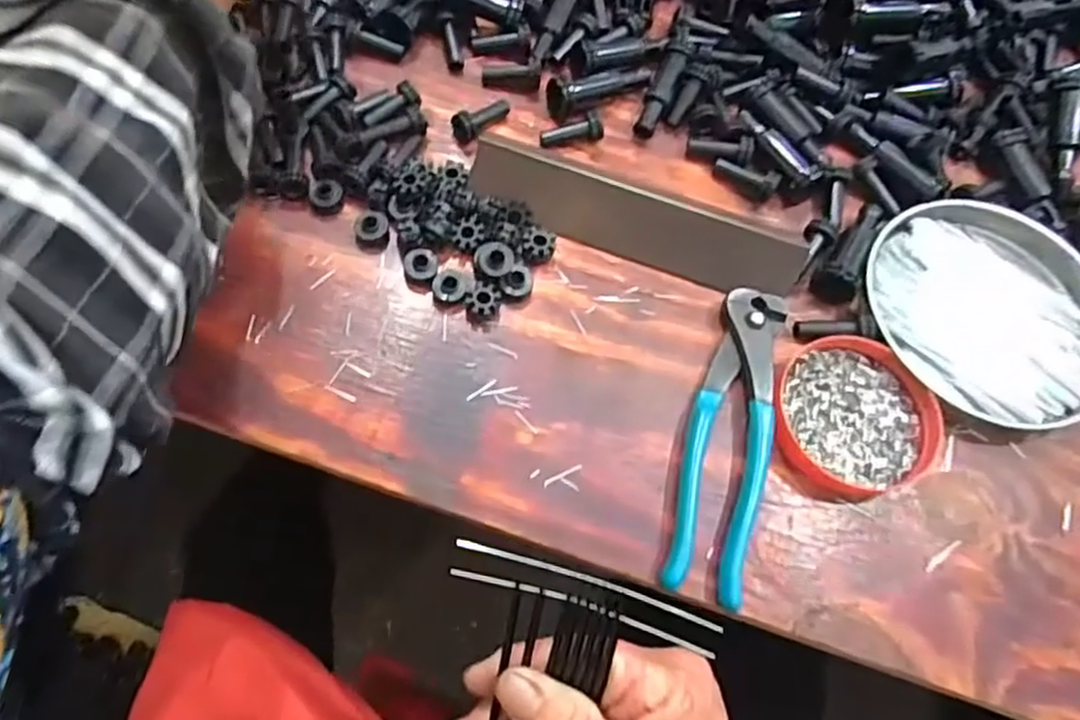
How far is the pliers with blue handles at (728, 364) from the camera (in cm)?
35.2
